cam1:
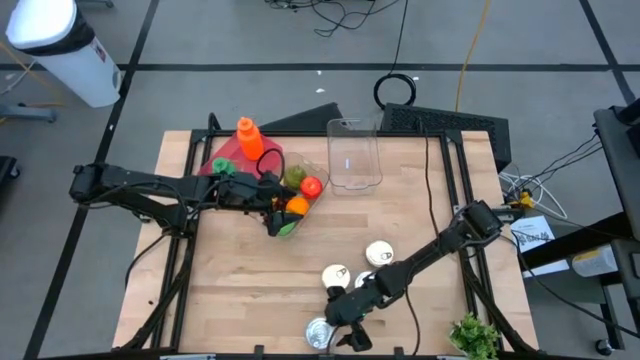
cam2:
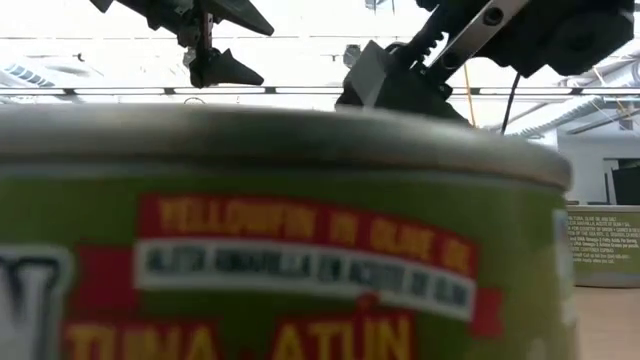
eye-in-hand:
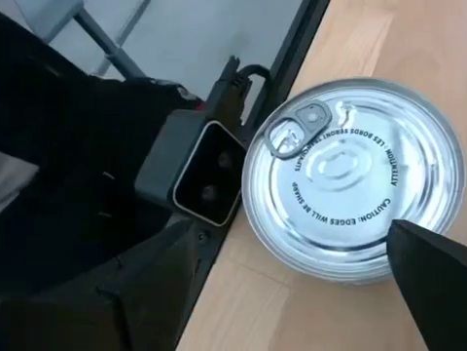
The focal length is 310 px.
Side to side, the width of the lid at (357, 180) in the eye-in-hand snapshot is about 7.7 cm.
